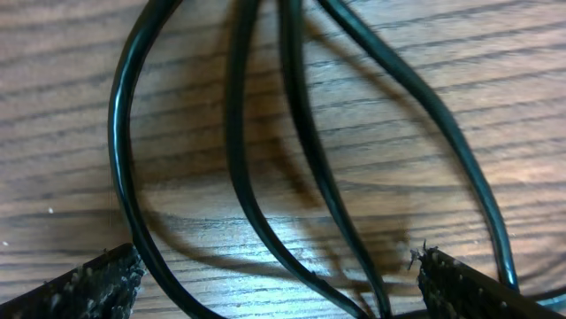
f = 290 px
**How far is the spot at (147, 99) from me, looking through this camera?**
Depth: 8.5 centimetres.

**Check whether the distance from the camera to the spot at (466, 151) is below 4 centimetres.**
no

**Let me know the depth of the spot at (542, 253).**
Approximately 11.6 centimetres.

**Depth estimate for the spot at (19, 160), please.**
Looks like 8.7 centimetres.

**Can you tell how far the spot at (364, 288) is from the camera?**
It's roughly 11.3 centimetres from the lens.

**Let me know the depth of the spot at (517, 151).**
Close to 10.1 centimetres.

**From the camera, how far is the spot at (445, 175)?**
Depth: 10.1 centimetres.

